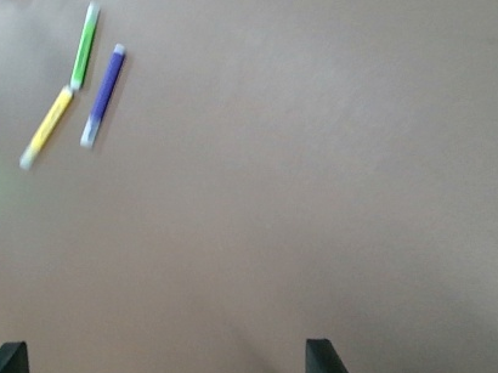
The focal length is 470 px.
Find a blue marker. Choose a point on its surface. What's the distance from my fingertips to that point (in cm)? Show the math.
Where the fingertips would meet: at (167, 348), depth ≈ 16.4 cm
Blue marker: at (113, 71), depth ≈ 59.2 cm
Ahead = object depth − fingertip depth = 59.2 − 16.4 = 42.8 cm
Right of the fingertips ≈ -9.6 cm
Down from the fingertips ≈ -19.3 cm
Straight-line distance = √(ahead² + right² + down²) = √(42.8² + (-9.6)² + (-19.3)²) = 47.9 cm
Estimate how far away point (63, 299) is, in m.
0.529
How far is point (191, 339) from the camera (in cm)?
39.3
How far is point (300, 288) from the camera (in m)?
0.341
